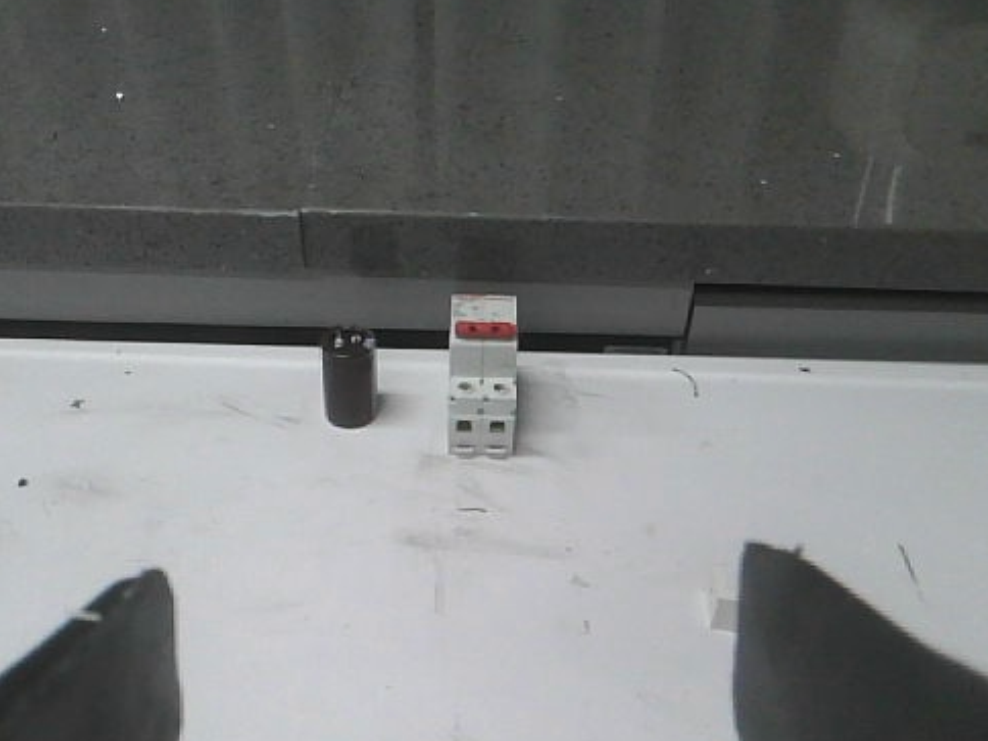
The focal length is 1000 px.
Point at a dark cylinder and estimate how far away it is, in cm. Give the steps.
Pixel: (350, 346)
Opposite edges: (347, 327), (352, 427)
Apparent span = √((352 - 347)² + (427 - 327)²) = 100 px
Physical span ≈ 5.7 cm
Depth = focal length × physical span / apparent span = 1000 × 5.7 / 100 = 57.0 cm
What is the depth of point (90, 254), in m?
0.578
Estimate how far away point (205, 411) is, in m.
0.570
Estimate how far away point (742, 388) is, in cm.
58.9
